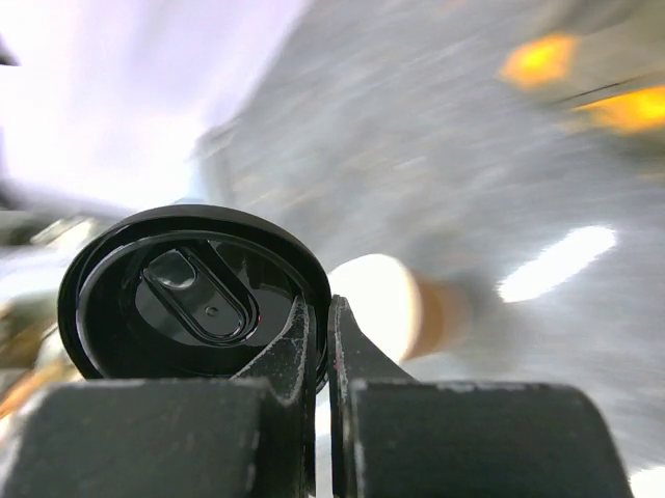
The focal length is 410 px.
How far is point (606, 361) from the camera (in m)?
0.27
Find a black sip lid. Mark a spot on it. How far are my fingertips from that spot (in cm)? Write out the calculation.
Where the fingertips would meet: at (325, 306), depth ≈ 14.9 cm
Black sip lid: at (183, 291), depth ≈ 15.4 cm
Ahead = object depth - fingertip depth = 15.4 - 14.9 = 0.5 cm
Right of the fingertips ≈ -5.4 cm
Down from the fingertips ≈ -0.5 cm
Distance = sqrt(ahead^2 + right^2 + down^2) = sqrt(0.5^2 + (-5.4)^2 + (-0.5)^2) = 5.4 cm
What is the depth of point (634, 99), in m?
0.25
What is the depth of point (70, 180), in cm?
85.0
